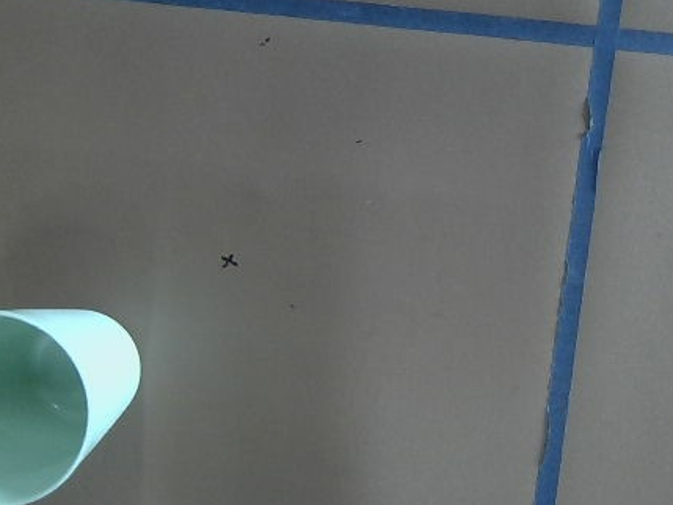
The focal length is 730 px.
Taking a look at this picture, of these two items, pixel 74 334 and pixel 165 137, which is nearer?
pixel 74 334

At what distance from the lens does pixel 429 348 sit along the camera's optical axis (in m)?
0.35

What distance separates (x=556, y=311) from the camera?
0.34 meters

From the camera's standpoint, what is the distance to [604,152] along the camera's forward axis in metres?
0.34

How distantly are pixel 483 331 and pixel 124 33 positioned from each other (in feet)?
0.73

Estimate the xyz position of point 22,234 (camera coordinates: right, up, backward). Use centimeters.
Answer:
(-15.3, 0.9, -36.3)

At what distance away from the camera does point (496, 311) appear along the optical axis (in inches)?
13.54

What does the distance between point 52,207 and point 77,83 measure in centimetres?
6.1

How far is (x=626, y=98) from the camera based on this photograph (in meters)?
0.33

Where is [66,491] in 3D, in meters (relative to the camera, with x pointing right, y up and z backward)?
(-0.134, -0.119, -0.366)

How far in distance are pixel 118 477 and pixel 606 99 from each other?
0.30 meters

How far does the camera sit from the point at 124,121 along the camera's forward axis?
35.6 centimetres

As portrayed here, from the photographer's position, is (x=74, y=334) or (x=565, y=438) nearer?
(x=74, y=334)

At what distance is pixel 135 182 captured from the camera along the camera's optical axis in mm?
357

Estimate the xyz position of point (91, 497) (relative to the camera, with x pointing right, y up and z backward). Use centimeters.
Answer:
(-12.2, -12.2, -36.6)

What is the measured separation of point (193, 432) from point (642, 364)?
0.22 metres

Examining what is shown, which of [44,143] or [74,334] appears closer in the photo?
[74,334]

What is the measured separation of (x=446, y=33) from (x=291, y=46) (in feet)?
0.24

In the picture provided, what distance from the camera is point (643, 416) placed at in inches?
13.37

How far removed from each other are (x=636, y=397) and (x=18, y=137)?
324 millimetres

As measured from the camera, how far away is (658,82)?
1.089 feet
